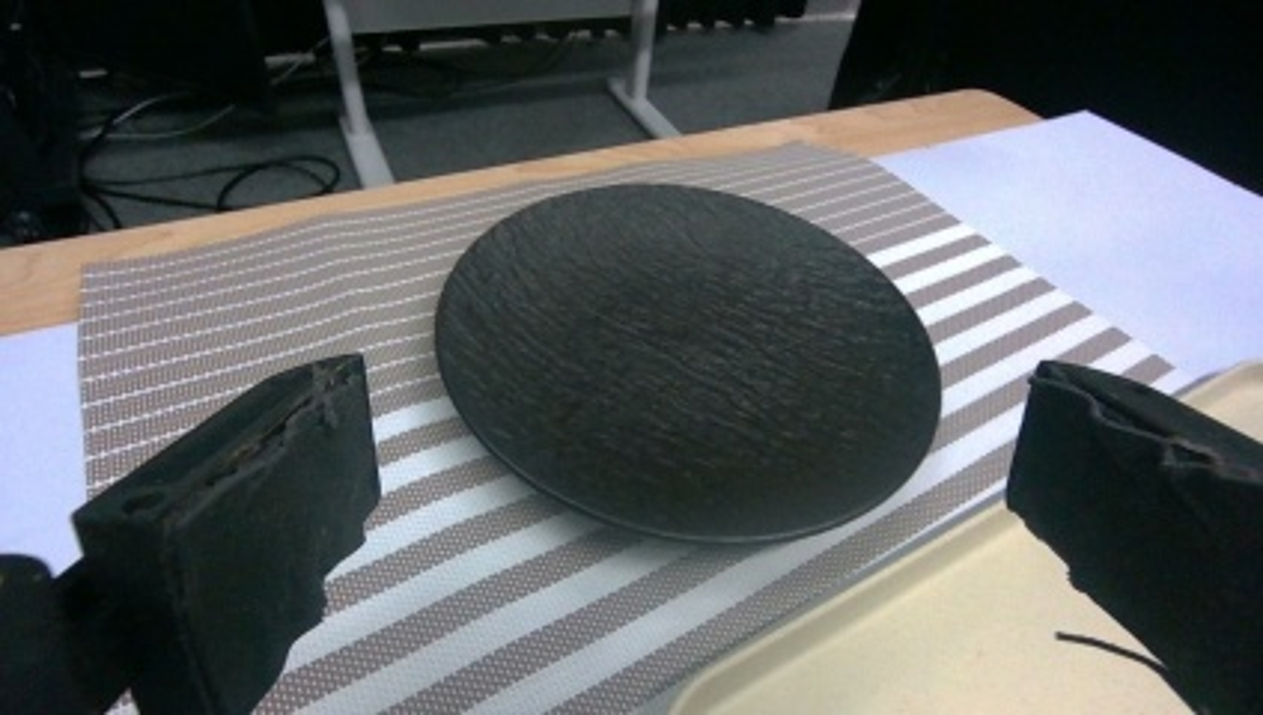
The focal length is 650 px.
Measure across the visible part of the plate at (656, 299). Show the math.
Real span ≈ 20.2 cm
Edges: (439, 363), (936, 363)
Apparent span = 936 - 439 = 497 px
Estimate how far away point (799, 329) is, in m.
0.295
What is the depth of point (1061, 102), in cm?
105.8
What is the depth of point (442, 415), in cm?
25.1
